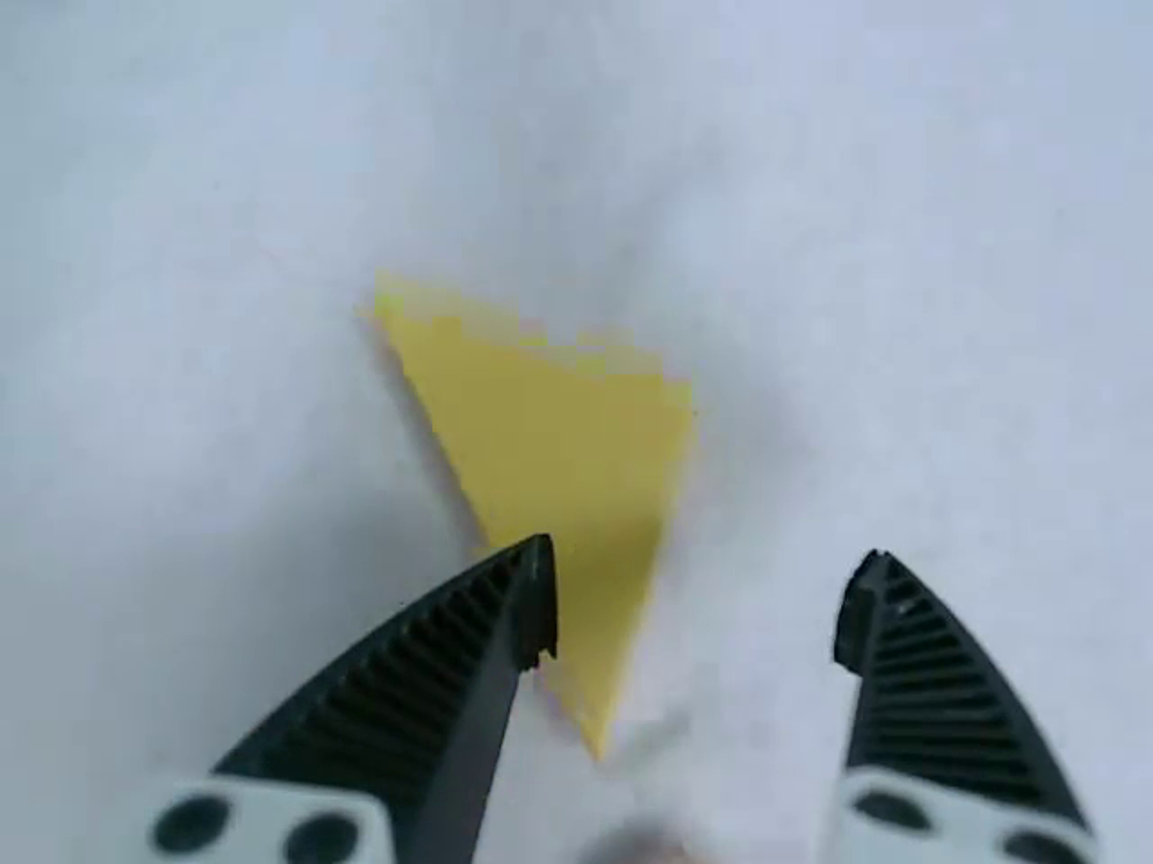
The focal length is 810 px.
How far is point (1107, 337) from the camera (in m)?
0.164
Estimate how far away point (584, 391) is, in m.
0.159
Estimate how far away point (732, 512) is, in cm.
15.7
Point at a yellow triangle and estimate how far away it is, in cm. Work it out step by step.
Pixel: (562, 440)
Endpoints: (479, 522), (690, 420)
Size in the image = √((690 - 479)² + (522 - 420)²) = 234 px
True size ≈ 4.5 cm
Depth = focal length · true size / size in the image = 810 · 4.5 / 234 = 15.6 cm
